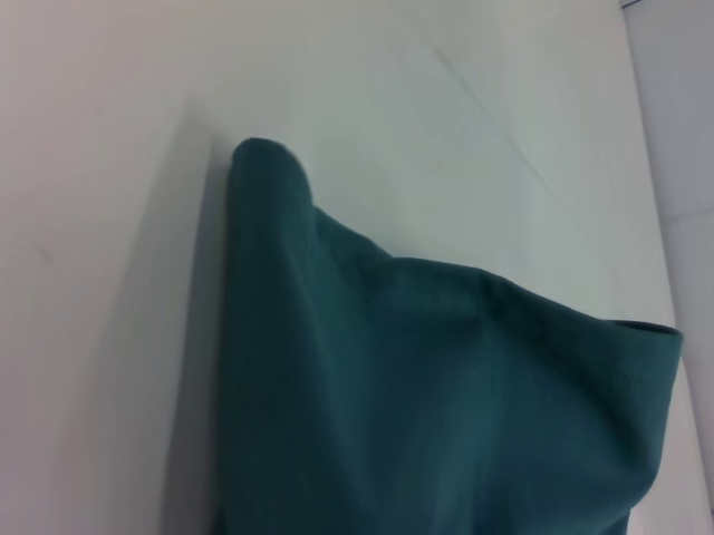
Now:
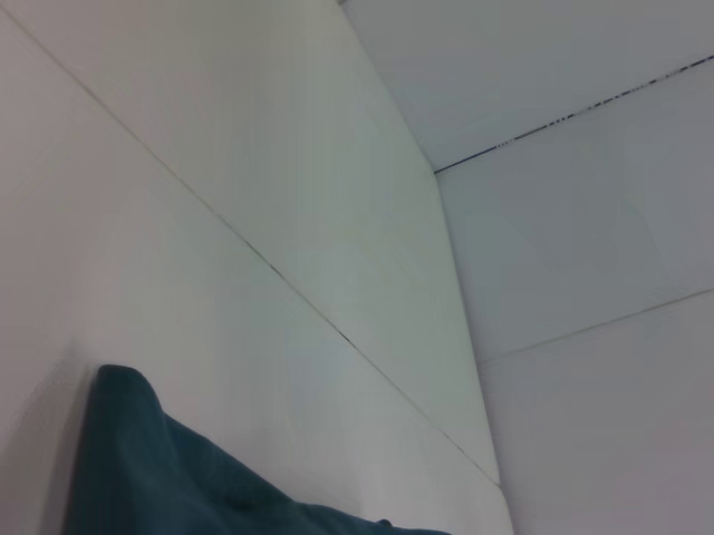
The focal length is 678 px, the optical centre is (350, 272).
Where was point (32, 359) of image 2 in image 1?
[245, 131]
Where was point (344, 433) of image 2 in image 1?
[531, 265]
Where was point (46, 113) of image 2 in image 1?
out of view
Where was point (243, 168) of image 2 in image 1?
out of view
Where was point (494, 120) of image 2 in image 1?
out of view
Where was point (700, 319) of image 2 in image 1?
out of view
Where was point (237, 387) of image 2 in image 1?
[430, 199]
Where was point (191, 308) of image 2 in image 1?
[386, 109]
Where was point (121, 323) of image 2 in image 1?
[322, 111]
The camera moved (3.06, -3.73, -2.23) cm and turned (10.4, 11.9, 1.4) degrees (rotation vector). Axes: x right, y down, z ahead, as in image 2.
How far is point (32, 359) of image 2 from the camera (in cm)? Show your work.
Match in image 1: (245, 131)
Lens distortion: small
Corrected for the turn = (245, 131) rotated by (-10.4, -11.9, -1.4) degrees = (95, 257)
Disparity in y = 257 - 359 = -102 px
Pixels from centre = 257 - 272 = -15 px
Depth = (focal length * move down - pixels from centre * move ahead) / disparity = (678 * (-3.73) - (-15) * (-2.23)) / (-102) = (-2528.94 - 33.45) / (-102) = -2562.39 / (-102) = 25.1 cm
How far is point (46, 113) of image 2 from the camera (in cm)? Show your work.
Match in image 1: out of view, so can't triangulate
Estimated depth ~ 31.0 cm
